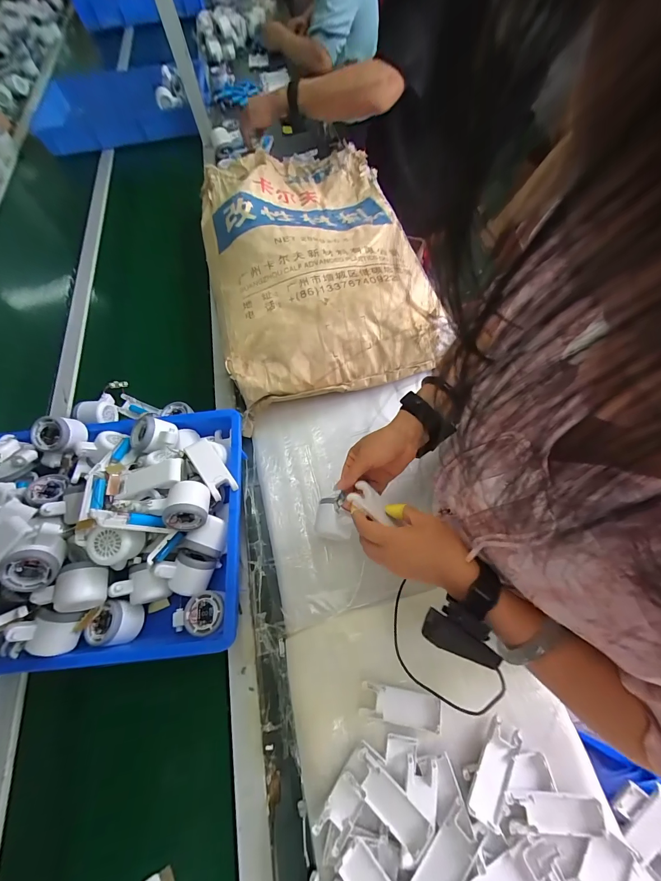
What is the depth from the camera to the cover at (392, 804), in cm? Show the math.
Edge pixels: (370, 759), (416, 861)
Real span across the view ~ 13.3 cm
Span in pixels = sqrt((416 - 370)**2 + (861 - 759)**2) = 112 px
Focal length ~ 330 px
Depth = focal length * real span / span in pixels = 330 * 13.3 / 112 = 39.2 cm
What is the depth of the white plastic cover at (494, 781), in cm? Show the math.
Edge pixels: (507, 724), (481, 822)
Real span across the view ~ 12.3 cm
Span in pixels = sqrt((507 - 481)**2 + (822 - 724)**2) = 101 px
Depth = focal length * real span / span in pixels = 330 * 12.3 / 101 = 40.2 cm
